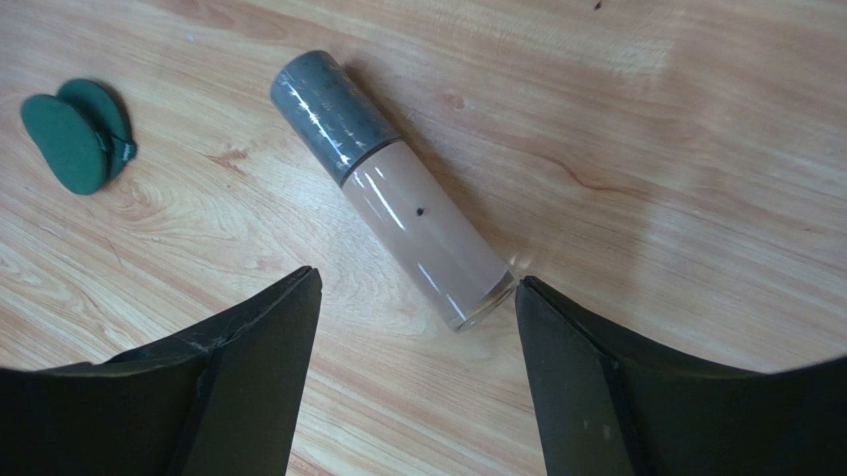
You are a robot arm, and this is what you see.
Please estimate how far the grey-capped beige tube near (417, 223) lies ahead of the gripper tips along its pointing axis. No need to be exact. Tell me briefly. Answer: 0.02 metres along the approach axis.
